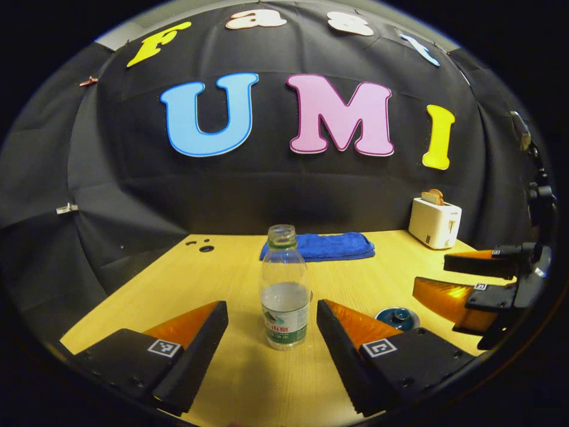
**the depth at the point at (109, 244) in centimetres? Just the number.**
48

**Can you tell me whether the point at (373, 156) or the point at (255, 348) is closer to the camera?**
point at (255, 348)

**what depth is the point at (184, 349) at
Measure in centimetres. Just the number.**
7

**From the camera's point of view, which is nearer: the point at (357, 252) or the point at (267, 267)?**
point at (267, 267)

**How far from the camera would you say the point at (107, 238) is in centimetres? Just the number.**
47

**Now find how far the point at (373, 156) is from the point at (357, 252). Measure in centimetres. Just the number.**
35

